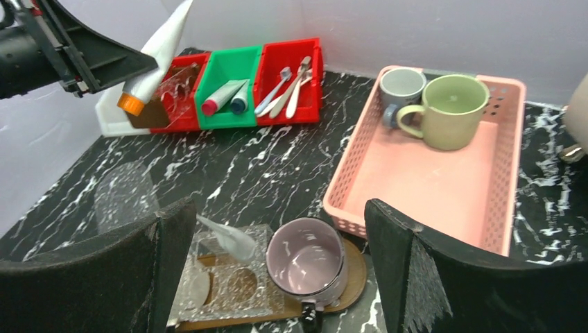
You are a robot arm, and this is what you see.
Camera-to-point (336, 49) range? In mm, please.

about 627 mm

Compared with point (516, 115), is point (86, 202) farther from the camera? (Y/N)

Y

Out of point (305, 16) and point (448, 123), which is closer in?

point (448, 123)

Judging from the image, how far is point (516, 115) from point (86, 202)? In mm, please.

about 764 mm

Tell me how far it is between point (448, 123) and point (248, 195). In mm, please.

about 337 mm

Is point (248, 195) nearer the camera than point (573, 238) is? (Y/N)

N

